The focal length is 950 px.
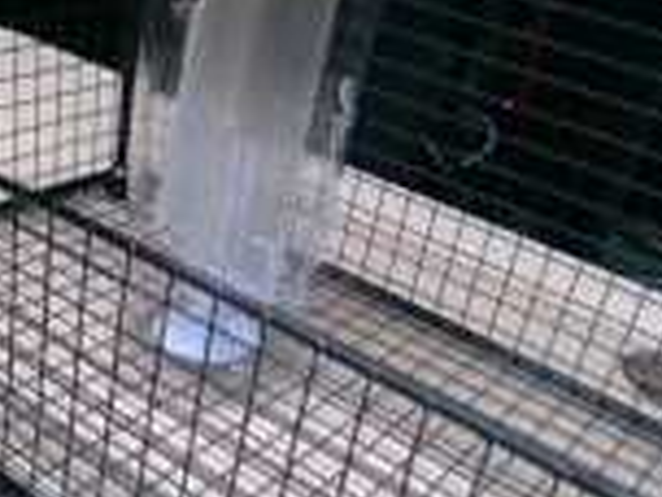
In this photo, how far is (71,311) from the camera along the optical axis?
1.233 ft

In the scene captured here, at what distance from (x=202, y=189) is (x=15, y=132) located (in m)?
0.28

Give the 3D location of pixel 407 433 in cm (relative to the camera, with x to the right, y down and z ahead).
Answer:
(2.7, 6.7, 34.4)

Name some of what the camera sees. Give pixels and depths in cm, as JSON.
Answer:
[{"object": "bottle", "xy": [259, 98], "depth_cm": 28.6}]

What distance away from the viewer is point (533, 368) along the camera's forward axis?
40.0cm

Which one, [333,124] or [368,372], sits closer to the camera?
[368,372]

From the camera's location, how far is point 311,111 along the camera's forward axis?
294 millimetres

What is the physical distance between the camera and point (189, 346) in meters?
0.34

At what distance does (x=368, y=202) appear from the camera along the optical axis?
53.2 centimetres

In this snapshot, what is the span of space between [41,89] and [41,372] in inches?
12.97

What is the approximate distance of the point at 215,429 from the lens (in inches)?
12.78

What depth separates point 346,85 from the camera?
299 millimetres

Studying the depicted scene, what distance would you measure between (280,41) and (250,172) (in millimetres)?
41

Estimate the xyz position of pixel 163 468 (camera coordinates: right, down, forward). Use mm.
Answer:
(-55, 72, 302)

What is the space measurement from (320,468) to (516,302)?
0.17 metres

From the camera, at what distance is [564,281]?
49.5 cm

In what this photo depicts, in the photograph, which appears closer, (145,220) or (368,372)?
(368,372)

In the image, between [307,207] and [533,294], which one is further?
[533,294]
